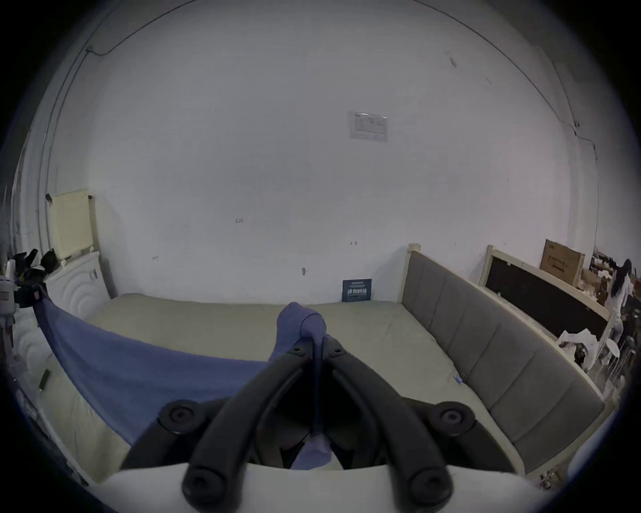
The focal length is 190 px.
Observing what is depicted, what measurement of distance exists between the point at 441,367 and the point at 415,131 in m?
1.162

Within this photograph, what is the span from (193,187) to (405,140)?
119.5cm

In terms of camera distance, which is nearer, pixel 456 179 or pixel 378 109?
pixel 378 109

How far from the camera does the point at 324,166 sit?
0.881 metres

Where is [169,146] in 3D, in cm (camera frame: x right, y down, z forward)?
(-87.8, -63.9, 74.4)

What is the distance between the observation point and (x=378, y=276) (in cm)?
108.6

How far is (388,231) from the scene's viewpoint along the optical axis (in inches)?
39.72

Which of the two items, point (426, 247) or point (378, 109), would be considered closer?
point (378, 109)

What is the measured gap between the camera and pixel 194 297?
1.010 meters

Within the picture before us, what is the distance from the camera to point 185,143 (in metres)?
0.757

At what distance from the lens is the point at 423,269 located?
842mm

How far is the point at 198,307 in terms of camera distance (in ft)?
3.084

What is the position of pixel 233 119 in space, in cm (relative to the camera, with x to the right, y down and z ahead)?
(-46.0, -72.5, 75.7)

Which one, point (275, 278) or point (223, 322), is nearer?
point (223, 322)

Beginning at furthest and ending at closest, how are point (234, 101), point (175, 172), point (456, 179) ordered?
point (456, 179) → point (175, 172) → point (234, 101)

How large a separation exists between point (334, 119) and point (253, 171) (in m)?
0.493

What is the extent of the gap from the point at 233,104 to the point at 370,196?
905 millimetres

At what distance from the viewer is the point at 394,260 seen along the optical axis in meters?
1.064

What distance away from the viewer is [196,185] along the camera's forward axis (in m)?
0.840

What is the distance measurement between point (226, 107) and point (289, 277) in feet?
3.350

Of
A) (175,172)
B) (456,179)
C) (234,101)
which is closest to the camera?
(234,101)

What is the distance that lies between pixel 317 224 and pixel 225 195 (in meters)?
0.512

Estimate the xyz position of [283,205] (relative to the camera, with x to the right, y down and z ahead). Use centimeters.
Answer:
(-18.6, -25.7, 92.3)
